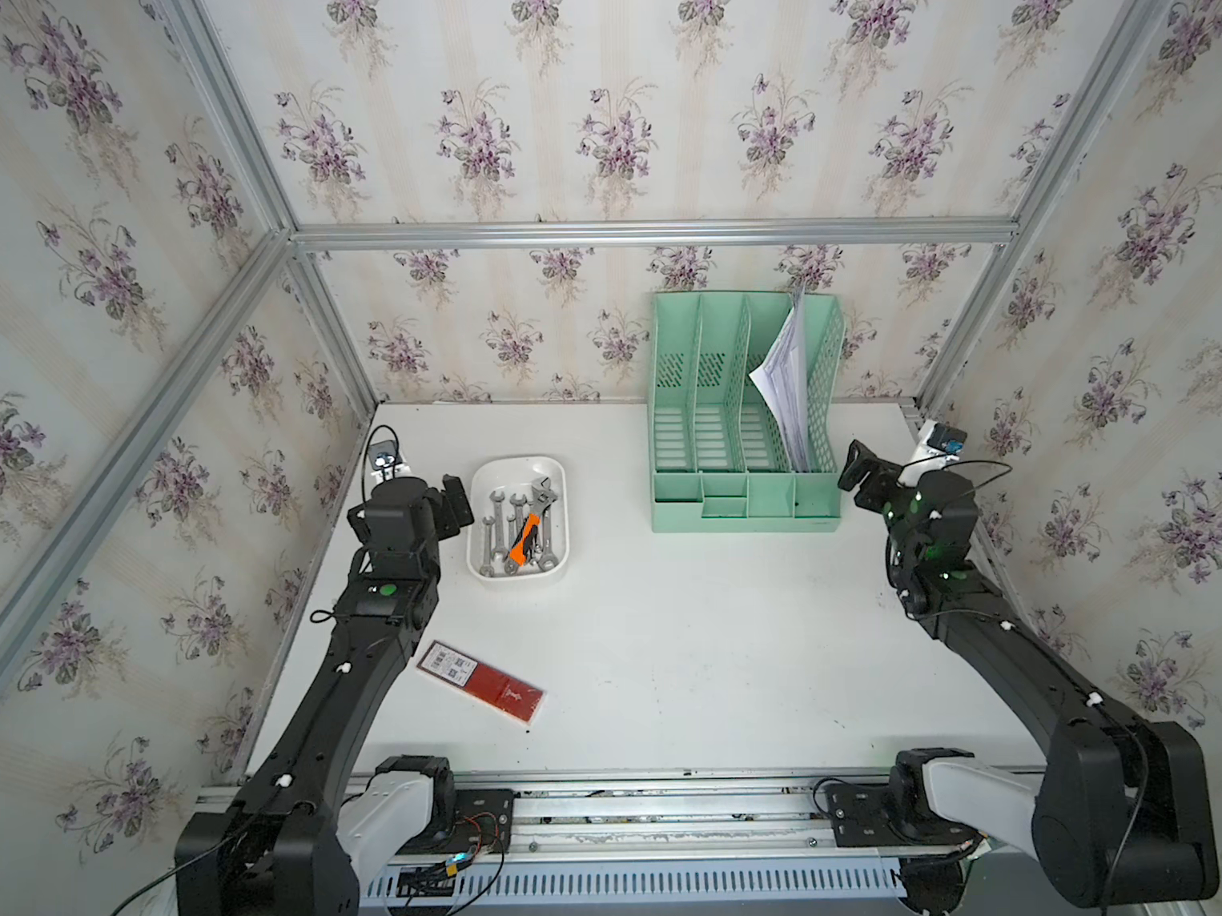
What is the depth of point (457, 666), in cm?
86.1
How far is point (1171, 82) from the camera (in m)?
0.73
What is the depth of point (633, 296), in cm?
109.3
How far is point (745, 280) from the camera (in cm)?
107.8
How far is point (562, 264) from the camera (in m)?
1.04
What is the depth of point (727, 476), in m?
1.00
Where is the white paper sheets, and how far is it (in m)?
(780, 372), 0.909 m
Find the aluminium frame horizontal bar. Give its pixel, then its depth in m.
(398, 228), 0.974 m
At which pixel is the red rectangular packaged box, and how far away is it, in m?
(518, 698), 0.832 m
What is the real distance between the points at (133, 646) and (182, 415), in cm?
27.4
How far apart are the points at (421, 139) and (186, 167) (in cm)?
30.5
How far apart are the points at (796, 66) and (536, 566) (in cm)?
84.4
